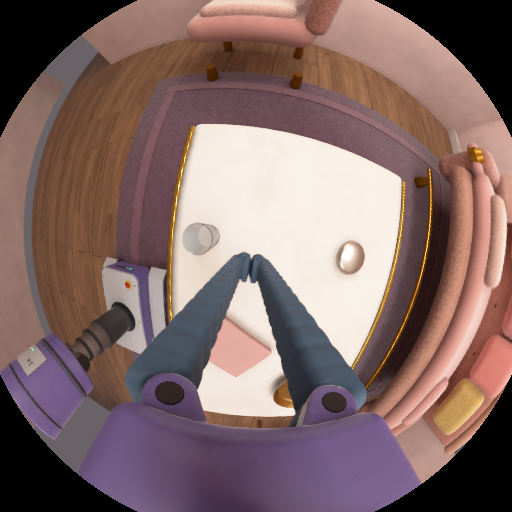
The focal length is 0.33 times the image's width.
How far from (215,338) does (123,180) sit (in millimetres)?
1263

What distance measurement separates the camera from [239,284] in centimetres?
51.1

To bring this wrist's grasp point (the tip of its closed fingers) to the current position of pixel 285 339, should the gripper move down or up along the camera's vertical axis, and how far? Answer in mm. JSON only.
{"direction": "down", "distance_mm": 34}

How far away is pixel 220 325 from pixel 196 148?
1.704ft

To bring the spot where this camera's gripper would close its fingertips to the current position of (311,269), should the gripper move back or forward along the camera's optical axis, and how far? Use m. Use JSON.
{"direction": "forward", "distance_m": 0.207}

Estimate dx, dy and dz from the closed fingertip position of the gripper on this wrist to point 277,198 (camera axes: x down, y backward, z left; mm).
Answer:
(-185, -166, -73)

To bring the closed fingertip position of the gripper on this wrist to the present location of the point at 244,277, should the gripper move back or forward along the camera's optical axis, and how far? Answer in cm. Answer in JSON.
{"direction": "back", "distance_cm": 3.2}

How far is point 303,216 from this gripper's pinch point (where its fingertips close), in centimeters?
27.0

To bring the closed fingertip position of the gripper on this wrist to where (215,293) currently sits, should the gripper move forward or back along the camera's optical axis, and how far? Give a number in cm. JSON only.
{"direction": "back", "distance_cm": 17.6}

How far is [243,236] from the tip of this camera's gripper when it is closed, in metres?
0.200

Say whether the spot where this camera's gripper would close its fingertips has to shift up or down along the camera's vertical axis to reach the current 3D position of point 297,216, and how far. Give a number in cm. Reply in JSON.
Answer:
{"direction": "up", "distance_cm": 13.5}

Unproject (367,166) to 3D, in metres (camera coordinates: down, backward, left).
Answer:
(-0.316, -0.451, -0.393)

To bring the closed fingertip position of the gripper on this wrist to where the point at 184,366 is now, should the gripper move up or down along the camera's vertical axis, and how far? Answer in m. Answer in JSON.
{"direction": "down", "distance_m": 0.024}

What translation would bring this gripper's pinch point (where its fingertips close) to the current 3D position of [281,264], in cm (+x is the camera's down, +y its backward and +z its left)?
(0.6, -20.1, -8.7)

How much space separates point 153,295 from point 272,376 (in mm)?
755

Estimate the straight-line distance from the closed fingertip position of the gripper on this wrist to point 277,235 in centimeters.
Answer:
21.4

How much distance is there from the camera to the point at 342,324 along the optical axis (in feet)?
1.814

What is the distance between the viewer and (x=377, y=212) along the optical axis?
1.579 ft

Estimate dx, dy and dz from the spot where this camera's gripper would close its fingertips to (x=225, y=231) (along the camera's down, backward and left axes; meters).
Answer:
(-0.090, -0.179, 0.077)

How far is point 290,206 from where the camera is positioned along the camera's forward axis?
47.4 centimetres
